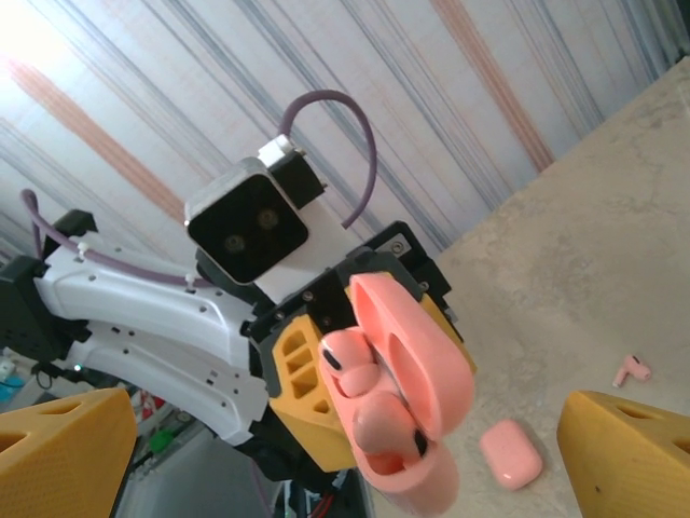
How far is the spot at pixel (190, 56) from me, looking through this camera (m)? 0.613 metres.
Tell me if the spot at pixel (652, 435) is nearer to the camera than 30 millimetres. No.
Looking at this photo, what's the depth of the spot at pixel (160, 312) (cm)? 33.7 centimetres.
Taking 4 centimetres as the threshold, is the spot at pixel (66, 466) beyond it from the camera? Yes.
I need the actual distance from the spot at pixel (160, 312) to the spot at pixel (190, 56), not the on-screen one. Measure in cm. 44.0 centimetres.
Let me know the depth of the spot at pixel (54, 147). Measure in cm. 63.9 centimetres.
